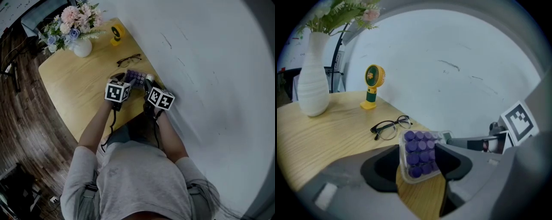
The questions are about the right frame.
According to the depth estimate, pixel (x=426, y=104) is 0.234 metres from the camera.
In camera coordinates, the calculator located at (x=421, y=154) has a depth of 0.088 metres.
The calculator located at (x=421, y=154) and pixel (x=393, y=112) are 0.202 metres apart.
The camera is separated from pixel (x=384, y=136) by 0.144 metres.
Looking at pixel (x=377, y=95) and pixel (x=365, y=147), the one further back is pixel (x=377, y=95).
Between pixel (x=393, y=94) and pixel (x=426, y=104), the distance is 0.156 metres.
